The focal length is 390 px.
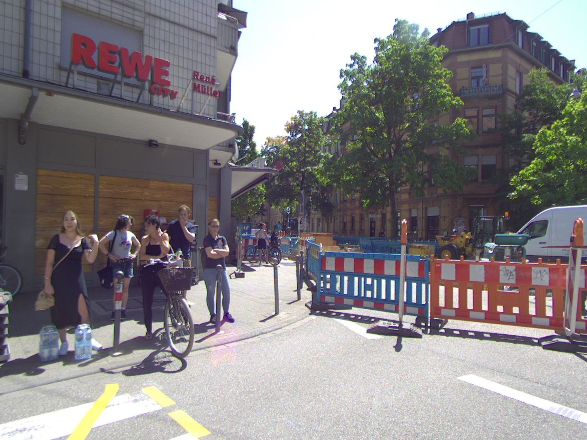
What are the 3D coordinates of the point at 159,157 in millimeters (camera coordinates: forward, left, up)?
(9434, 3321, 1484)

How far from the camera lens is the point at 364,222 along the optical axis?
48551 mm

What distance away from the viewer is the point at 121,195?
8855 mm

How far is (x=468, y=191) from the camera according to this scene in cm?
3154

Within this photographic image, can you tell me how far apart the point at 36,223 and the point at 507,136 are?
33352mm

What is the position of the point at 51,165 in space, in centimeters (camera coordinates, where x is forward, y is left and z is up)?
(785, 511, 111)

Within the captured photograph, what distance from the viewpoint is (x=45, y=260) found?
7.72m

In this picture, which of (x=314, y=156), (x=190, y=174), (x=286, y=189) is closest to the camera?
(x=190, y=174)

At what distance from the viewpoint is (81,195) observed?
8265 millimetres

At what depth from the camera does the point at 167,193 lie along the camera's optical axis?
31.4 feet

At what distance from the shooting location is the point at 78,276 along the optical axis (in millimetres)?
4481

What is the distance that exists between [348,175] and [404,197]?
9364 mm

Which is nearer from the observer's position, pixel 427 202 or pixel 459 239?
pixel 459 239

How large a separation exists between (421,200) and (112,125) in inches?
1303

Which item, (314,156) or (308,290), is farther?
(314,156)

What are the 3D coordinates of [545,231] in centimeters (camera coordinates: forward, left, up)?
(1579, -966, -44)

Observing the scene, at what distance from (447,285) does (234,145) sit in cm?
695

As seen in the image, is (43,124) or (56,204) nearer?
(43,124)

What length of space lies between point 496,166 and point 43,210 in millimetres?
37757

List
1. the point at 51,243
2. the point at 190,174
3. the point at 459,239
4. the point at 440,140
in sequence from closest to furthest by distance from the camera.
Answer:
the point at 51,243 < the point at 190,174 < the point at 459,239 < the point at 440,140

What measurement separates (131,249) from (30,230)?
3.10 metres

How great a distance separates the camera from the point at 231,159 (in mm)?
12852

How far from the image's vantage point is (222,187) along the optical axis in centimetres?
1407
